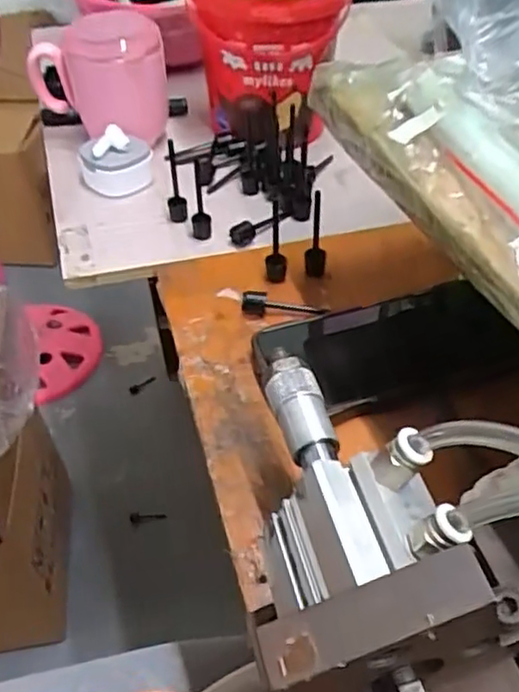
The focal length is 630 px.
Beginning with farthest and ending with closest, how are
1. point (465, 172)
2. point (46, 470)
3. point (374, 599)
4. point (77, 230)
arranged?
point (46, 470) > point (77, 230) > point (465, 172) > point (374, 599)

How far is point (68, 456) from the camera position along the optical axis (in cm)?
120.6

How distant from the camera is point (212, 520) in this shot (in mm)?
1115

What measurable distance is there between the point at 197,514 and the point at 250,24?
0.828 m

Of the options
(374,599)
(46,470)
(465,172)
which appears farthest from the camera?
(46,470)

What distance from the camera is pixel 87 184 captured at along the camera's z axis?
54.2cm

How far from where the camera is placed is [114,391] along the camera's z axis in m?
1.316

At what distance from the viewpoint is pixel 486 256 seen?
0.247 metres

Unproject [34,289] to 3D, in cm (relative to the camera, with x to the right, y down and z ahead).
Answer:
(-55.3, -13.6, 162.2)

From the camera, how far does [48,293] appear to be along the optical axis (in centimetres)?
162.3

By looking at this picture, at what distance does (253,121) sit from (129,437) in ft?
2.672

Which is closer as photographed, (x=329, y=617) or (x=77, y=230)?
(x=329, y=617)

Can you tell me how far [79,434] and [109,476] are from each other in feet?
0.433

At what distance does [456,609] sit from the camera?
0.172 m

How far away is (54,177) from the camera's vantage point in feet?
1.859

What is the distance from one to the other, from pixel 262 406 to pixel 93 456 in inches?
36.04

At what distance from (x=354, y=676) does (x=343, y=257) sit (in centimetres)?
32.5

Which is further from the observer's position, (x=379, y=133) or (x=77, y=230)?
(x=77, y=230)

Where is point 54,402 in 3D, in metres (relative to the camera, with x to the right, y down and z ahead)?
(-0.414, 0.118, 1.307)

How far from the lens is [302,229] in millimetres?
504

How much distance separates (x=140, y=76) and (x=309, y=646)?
19.33 inches

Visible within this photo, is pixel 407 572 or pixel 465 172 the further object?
pixel 465 172

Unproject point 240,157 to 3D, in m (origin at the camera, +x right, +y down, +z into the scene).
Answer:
(-0.015, -0.158, 0.553)
